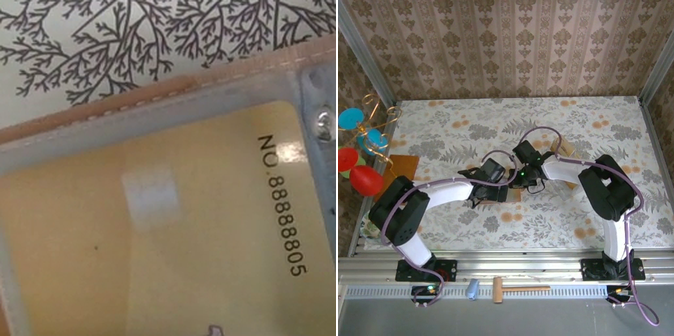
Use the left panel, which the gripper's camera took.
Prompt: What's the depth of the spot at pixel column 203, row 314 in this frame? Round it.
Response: 9 cm

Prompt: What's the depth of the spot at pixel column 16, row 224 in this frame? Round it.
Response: 9 cm

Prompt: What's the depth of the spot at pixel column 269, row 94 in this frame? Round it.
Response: 9 cm

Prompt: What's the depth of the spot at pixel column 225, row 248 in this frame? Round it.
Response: 9 cm

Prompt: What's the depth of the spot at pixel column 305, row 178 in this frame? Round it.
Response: 9 cm

